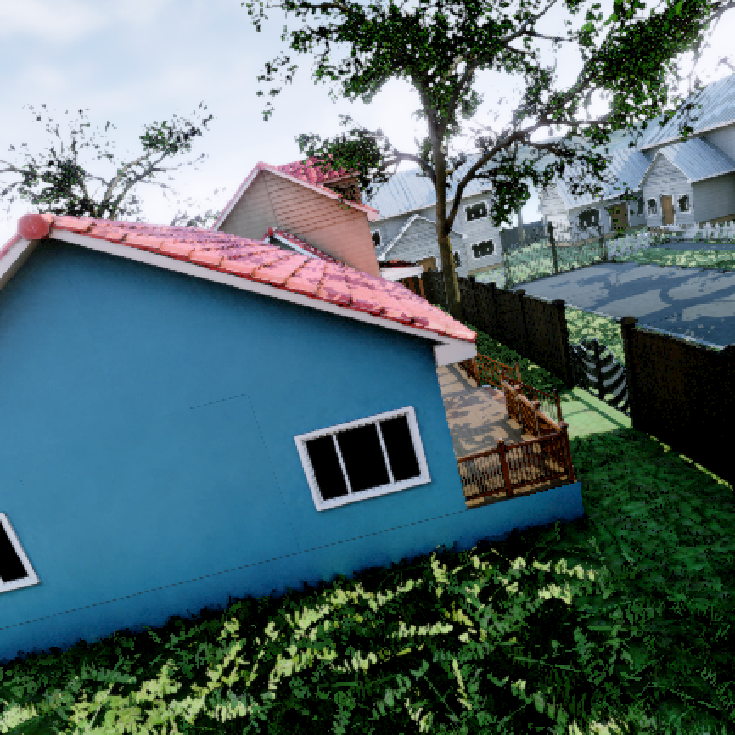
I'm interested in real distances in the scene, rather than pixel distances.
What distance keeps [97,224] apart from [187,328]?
2026mm

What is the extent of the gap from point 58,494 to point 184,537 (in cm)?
215

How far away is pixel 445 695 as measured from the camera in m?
6.46

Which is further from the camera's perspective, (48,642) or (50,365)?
(48,642)

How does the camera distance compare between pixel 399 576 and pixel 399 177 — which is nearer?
pixel 399 576

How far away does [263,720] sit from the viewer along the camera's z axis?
22.7 feet

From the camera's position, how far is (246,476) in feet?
29.3

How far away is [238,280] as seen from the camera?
7946 mm

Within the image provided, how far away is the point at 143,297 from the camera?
26.9ft

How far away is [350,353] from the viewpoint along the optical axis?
8583 mm

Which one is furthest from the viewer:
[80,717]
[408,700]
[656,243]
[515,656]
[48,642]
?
[656,243]

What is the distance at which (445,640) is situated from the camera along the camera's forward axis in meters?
7.87

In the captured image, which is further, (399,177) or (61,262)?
(399,177)

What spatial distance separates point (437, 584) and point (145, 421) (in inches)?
221

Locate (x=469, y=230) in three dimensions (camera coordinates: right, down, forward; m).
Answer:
(8.30, -11.13, 45.60)

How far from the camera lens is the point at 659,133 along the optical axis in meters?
46.0

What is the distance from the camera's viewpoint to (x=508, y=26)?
17676mm

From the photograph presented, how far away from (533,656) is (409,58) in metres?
18.0

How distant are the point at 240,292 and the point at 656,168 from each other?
42.9 meters

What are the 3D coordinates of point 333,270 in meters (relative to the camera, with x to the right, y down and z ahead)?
(-0.87, -2.40, 13.93)

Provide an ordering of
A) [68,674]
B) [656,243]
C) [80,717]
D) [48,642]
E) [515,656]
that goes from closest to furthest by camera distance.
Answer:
[515,656], [80,717], [68,674], [48,642], [656,243]

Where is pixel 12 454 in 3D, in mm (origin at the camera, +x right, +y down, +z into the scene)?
(-5722, 1409, 8601)

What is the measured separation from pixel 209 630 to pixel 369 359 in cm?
532
